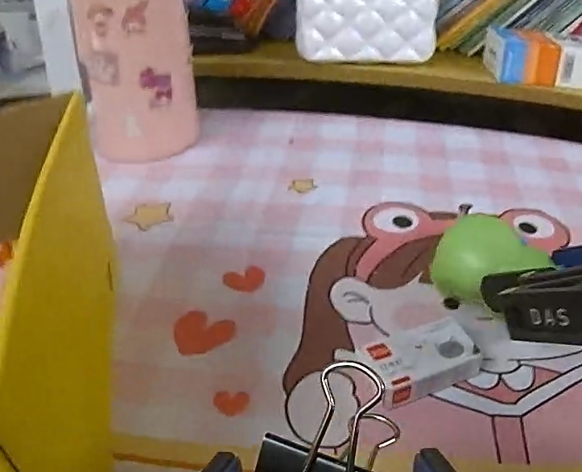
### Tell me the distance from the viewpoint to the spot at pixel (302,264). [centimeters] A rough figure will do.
36 cm

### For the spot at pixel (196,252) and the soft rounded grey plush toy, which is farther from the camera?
This photo doesn't show any soft rounded grey plush toy.

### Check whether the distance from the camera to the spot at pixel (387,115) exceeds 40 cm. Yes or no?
Yes

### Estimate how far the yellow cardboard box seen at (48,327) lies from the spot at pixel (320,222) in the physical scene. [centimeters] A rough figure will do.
23 cm

